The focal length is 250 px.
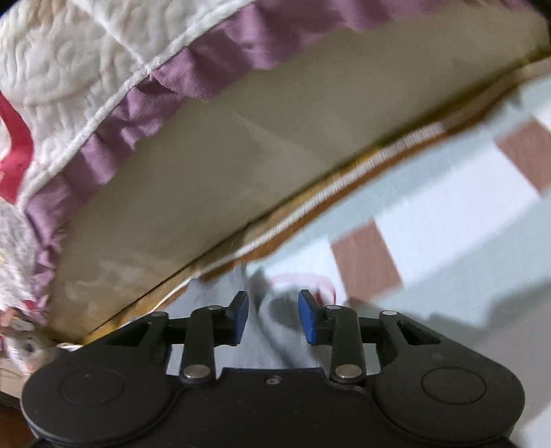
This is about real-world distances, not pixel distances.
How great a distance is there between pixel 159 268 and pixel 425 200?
347 millimetres

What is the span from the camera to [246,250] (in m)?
0.29

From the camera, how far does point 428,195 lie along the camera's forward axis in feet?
0.60

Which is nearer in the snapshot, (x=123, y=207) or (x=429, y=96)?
(x=429, y=96)

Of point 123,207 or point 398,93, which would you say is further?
point 123,207

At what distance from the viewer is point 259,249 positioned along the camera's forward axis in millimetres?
278

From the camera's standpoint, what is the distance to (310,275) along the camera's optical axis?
224 mm

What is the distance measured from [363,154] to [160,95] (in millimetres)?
191

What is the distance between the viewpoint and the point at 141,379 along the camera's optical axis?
50mm

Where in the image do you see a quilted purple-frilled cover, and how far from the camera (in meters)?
[120,85], 0.142 meters

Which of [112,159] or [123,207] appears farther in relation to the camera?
[123,207]

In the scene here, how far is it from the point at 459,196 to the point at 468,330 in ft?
0.34

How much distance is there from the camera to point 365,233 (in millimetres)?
207

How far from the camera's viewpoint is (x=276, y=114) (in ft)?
0.64

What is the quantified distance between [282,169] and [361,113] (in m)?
0.09

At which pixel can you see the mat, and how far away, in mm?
[430,223], 172 mm

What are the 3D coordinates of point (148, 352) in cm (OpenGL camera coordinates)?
(-3.6, -3.2, -6.3)

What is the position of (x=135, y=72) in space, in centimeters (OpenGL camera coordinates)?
(-10.1, 12.3, -13.8)

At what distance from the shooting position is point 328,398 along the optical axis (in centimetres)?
4.9
